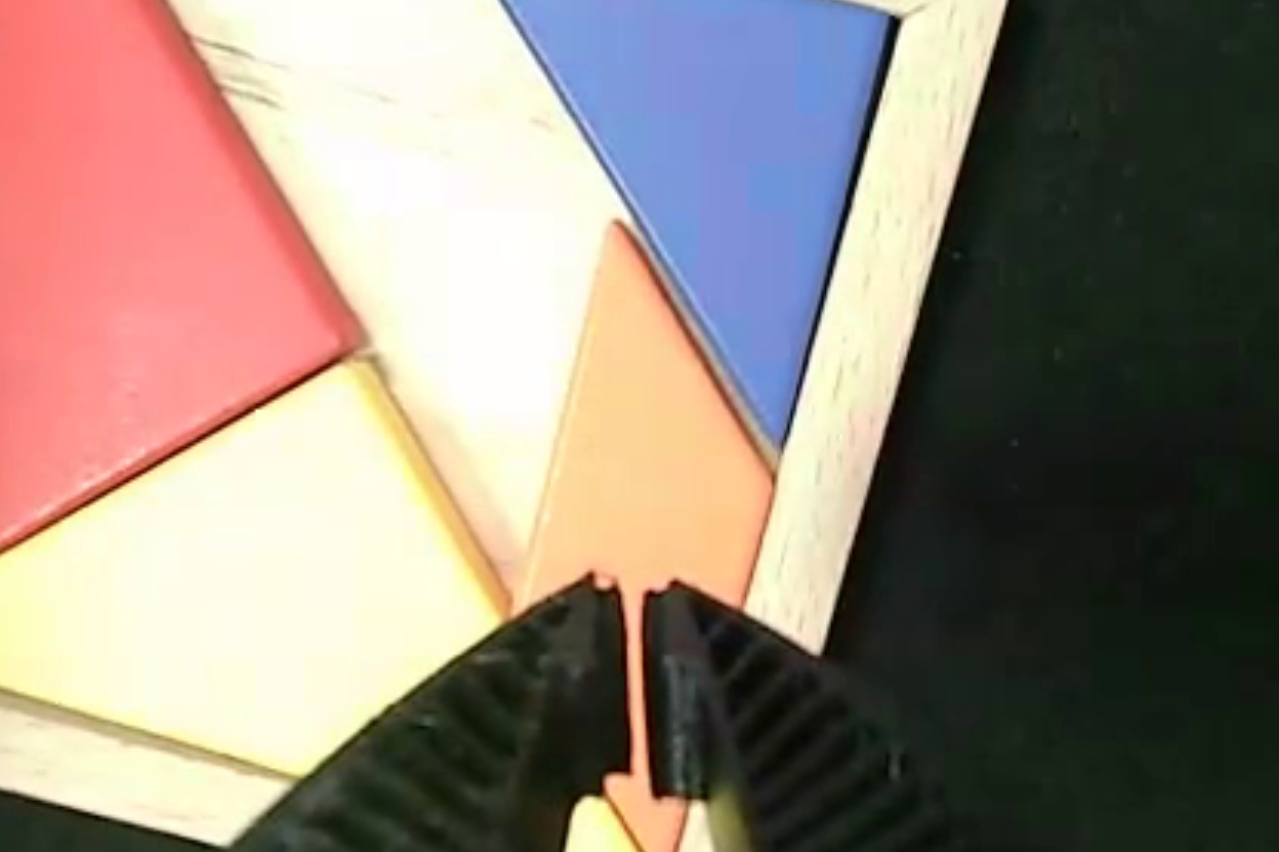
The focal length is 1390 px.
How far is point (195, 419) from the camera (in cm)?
16.4
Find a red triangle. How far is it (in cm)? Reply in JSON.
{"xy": [121, 287], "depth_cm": 16.2}
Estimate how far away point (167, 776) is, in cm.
17.0
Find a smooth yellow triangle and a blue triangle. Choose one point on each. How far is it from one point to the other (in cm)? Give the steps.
Smooth yellow triangle: at (278, 579), depth ≈ 16.7 cm
Blue triangle: at (717, 87), depth ≈ 15.6 cm
Gap in the image plane ≈ 7.7 cm
Depth gap = 16.7 − 15.6 = 1.1 cm
Total distance = √(gap in the image plane² + depth gap²) = √(7.7² + 1.1²) = 7.8 cm
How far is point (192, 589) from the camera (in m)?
0.168
